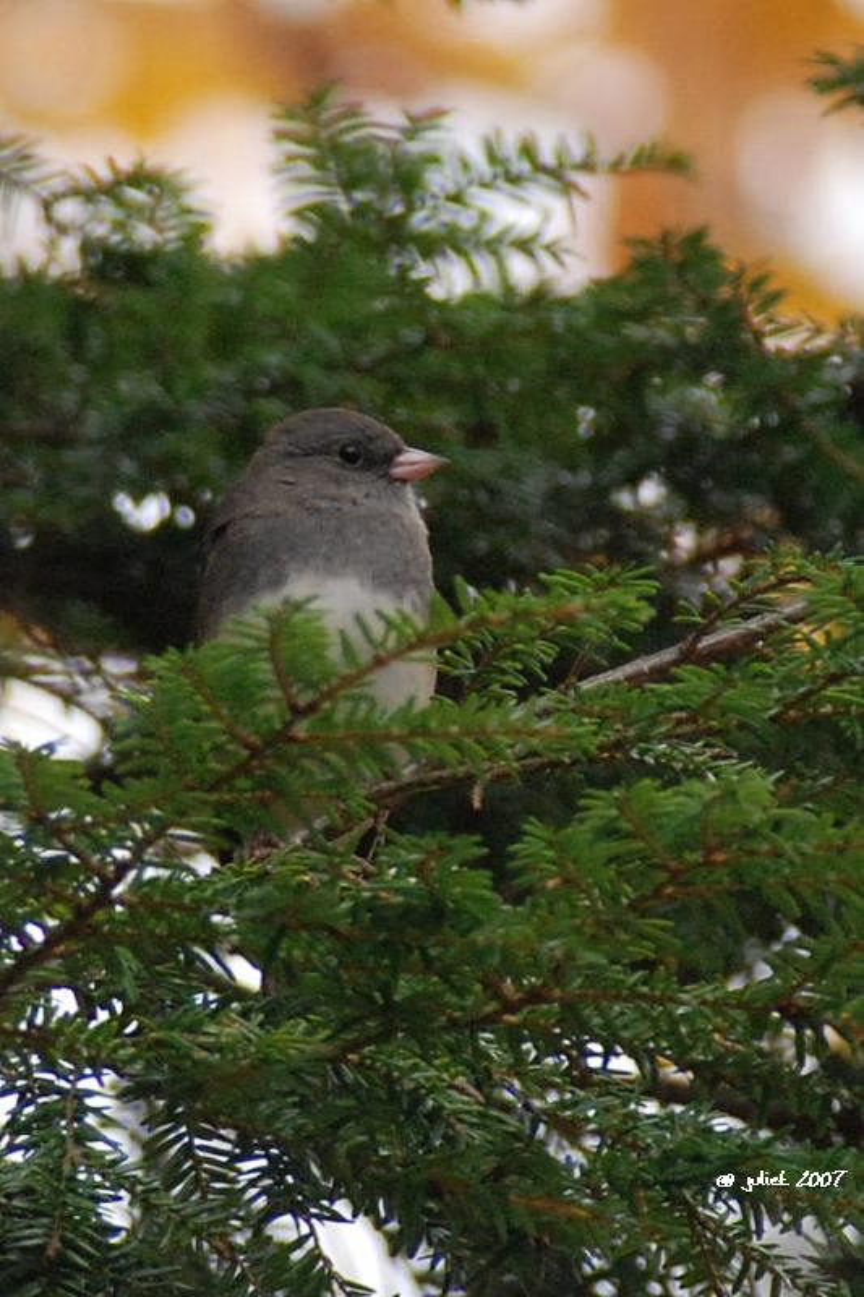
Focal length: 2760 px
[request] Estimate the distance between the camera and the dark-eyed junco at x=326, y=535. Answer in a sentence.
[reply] In this image, the depth of the dark-eyed junco at x=326, y=535 is roughly 69.3cm.
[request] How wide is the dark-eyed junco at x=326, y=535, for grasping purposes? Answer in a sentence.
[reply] The real width of the dark-eyed junco at x=326, y=535 is roughly 6.9cm.
